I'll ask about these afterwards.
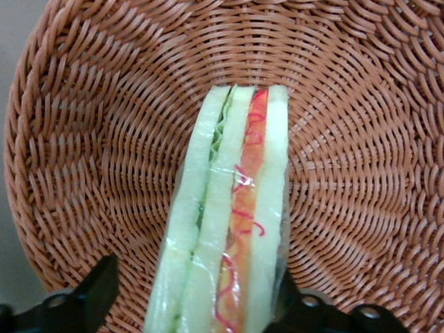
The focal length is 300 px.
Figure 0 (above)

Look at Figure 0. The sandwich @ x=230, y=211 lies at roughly 13.2 centimetres from the camera.
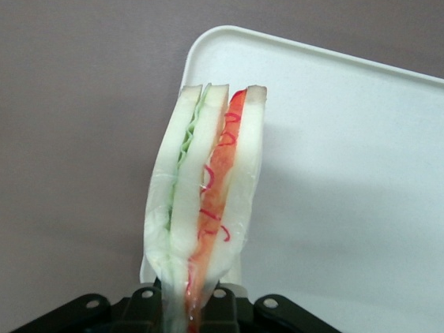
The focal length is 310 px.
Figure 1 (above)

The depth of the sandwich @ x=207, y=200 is 13.9 centimetres.
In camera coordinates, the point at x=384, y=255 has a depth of 28.4 centimetres.
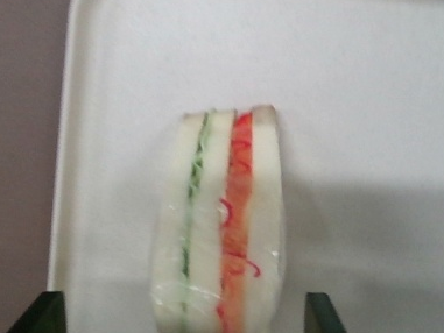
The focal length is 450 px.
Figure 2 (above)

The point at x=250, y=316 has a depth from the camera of 15.7 centimetres.
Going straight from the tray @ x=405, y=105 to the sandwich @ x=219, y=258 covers 12.0 centimetres.
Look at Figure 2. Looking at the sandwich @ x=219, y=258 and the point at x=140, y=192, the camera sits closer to the sandwich @ x=219, y=258.
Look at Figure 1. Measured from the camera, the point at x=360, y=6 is 25.1 centimetres away.
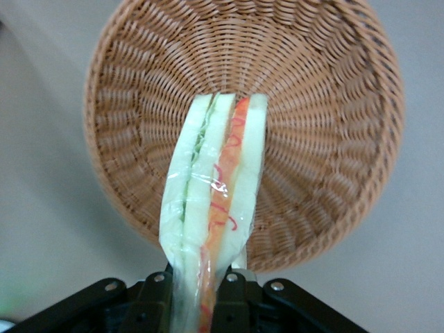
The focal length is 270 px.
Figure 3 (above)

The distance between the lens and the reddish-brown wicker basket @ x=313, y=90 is 25.9 centimetres.
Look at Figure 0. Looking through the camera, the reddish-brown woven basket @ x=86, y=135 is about 20.2 centimetres away.
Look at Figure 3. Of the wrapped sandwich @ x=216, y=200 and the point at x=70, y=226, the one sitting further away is the point at x=70, y=226.
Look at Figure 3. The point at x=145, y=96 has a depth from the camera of 30.0 centimetres.
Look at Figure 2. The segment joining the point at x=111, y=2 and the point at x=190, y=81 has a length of 5.5 centimetres.
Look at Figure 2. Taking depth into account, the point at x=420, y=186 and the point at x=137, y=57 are 15.3 centimetres apart.
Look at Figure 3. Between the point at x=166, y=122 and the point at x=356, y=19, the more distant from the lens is the point at x=166, y=122.
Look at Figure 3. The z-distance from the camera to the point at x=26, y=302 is 43.3 centimetres.
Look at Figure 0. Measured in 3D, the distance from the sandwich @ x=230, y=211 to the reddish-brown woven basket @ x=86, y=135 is 12.7 centimetres.
